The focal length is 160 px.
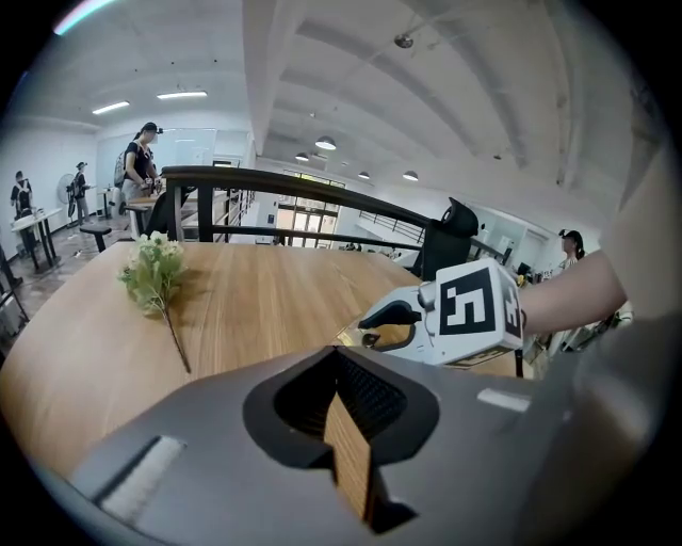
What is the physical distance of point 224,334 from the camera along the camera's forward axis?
220 millimetres

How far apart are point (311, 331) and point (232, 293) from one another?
189 mm

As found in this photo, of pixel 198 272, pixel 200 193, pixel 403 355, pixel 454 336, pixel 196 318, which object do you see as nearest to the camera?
pixel 454 336

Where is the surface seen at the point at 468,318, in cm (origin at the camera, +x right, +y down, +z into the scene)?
(10.6, 3.9, 10.9)

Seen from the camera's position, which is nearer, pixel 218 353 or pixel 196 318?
pixel 218 353

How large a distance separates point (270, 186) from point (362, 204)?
1.475 ft

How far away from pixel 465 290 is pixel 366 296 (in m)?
0.319

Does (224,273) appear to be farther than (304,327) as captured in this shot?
Yes

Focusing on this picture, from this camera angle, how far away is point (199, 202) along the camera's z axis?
0.485 metres

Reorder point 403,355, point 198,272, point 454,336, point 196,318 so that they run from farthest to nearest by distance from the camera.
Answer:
point 198,272 → point 196,318 → point 403,355 → point 454,336

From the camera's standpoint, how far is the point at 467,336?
0.338 ft

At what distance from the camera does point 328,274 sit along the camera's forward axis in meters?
0.501

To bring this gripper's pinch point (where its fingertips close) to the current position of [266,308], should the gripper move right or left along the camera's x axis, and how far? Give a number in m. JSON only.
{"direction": "left", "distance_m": 0.152}

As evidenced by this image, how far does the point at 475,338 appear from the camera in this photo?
96 mm

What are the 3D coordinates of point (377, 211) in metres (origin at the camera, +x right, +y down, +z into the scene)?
(0.213, -0.330, 0.848)

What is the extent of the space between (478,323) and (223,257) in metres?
0.568

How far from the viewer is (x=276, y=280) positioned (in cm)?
39.6

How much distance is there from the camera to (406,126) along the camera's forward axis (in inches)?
152.87

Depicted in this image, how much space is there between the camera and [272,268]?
44.7 centimetres

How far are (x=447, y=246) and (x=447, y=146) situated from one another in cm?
623.9

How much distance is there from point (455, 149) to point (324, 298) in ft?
23.058

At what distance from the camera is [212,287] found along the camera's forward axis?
304mm

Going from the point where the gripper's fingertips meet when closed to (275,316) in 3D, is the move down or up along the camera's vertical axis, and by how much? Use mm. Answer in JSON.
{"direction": "down", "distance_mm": 33}

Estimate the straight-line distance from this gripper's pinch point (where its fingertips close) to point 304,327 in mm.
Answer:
196

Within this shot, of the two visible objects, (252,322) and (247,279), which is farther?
(247,279)

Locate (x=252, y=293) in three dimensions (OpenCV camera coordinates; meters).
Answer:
(-0.191, 0.050, 0.327)

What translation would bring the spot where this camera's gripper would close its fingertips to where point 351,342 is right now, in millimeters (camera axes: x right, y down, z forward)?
(11, 62, 137)
